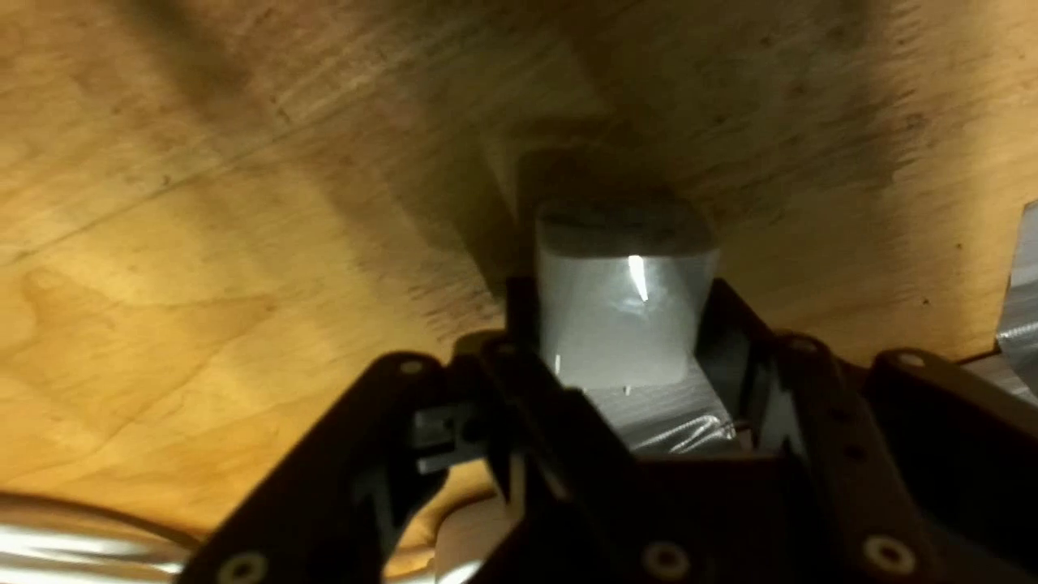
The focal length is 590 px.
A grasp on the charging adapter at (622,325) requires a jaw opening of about 3.9 centimeters.
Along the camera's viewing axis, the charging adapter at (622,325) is 14.3 centimeters out.
